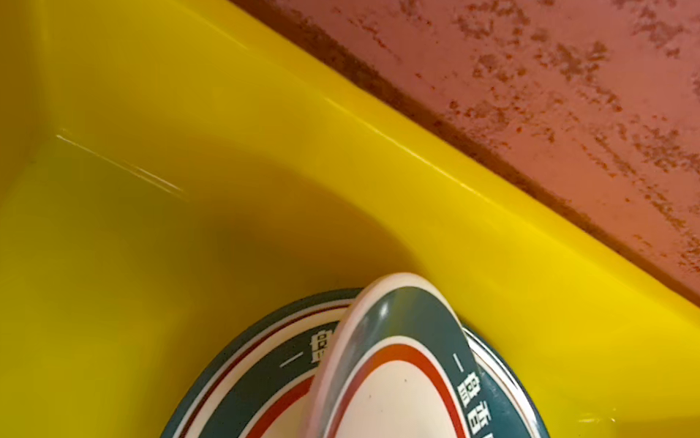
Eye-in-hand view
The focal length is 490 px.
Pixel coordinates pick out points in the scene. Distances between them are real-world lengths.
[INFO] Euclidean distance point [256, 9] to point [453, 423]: 18.4cm.
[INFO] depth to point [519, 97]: 21.7cm.
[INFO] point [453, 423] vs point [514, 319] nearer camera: Point [453, 423].
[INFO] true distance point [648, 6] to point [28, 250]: 23.0cm.
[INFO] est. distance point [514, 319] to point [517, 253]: 5.1cm.
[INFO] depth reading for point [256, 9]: 23.0cm.
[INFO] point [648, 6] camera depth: 17.5cm.
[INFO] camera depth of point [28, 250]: 18.1cm.
